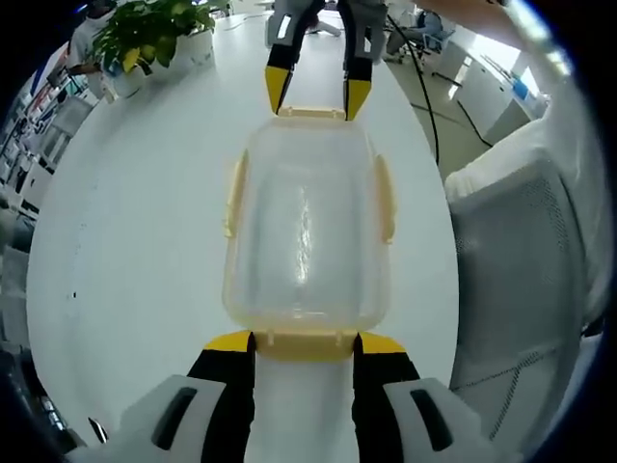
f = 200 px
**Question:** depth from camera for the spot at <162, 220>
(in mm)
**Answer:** 210 mm

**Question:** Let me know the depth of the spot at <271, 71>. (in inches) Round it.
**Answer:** 5 in

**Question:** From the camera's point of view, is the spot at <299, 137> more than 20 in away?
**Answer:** No

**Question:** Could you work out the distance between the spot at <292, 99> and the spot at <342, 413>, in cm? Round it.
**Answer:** 43 cm

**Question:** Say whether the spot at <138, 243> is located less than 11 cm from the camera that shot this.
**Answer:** No

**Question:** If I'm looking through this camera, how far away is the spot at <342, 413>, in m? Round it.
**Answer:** 0.15 m

